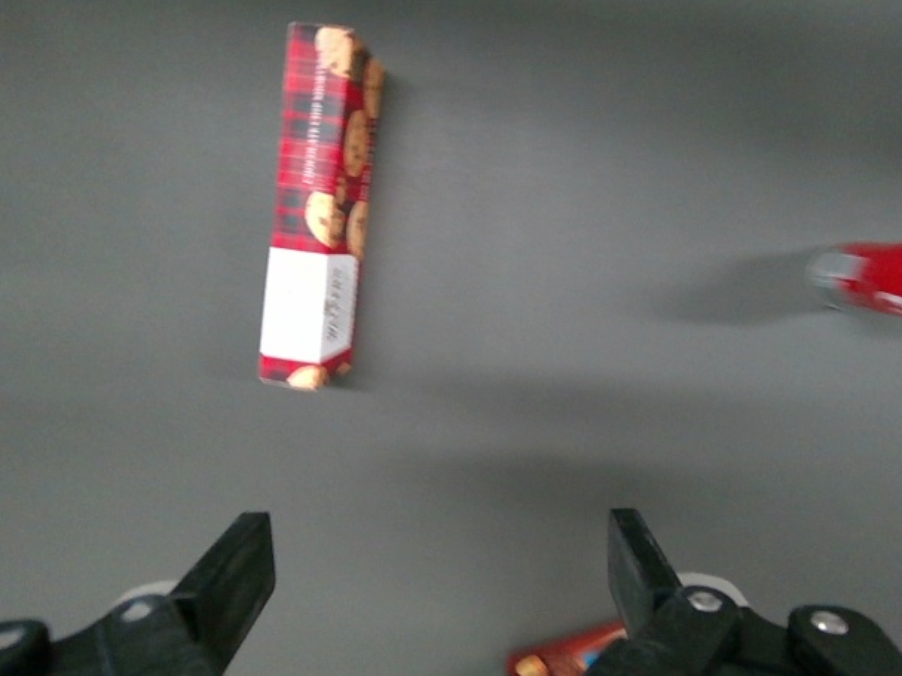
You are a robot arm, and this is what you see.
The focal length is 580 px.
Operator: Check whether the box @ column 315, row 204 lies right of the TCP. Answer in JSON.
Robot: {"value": false}
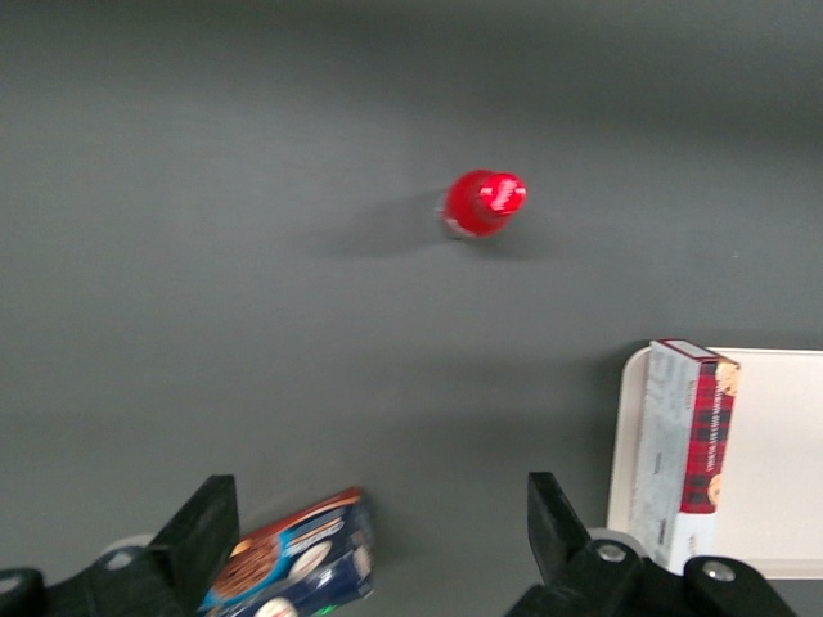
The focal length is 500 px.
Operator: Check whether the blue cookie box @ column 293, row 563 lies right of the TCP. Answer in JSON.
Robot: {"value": false}
